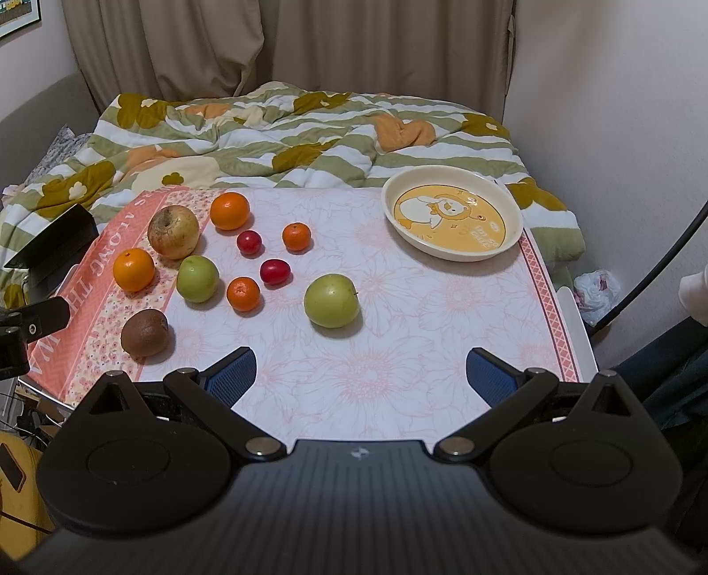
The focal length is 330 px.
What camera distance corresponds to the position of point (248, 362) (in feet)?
0.390

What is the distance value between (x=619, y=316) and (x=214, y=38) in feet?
5.754

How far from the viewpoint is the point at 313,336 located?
1.083 ft

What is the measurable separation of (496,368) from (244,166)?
2.945 feet

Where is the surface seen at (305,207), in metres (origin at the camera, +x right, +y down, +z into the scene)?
(-0.074, -0.094, 0.469)

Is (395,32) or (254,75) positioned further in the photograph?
(254,75)

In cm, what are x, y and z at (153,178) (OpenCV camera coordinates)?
(-59.0, -27.0, 79.7)

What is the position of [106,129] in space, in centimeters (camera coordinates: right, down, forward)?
(-96.2, -54.6, 90.4)

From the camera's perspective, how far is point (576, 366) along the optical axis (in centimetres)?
28.1

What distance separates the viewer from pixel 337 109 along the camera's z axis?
3.729 ft

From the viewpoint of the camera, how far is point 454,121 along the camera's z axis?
106.1cm

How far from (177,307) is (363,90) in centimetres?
140.9

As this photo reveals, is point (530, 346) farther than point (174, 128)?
No

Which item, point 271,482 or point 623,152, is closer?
point 271,482

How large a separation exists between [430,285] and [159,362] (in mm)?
318

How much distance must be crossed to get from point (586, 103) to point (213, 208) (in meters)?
1.015

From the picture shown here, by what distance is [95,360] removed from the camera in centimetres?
29.0

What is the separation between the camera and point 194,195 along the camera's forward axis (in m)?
0.492

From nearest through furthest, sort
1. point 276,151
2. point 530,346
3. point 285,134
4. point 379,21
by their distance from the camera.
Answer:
point 530,346
point 276,151
point 285,134
point 379,21

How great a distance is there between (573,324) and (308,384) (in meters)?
0.287

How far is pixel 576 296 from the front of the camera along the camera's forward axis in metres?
0.731

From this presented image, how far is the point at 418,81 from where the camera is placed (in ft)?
4.445

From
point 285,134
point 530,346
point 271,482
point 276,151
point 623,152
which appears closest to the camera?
point 271,482
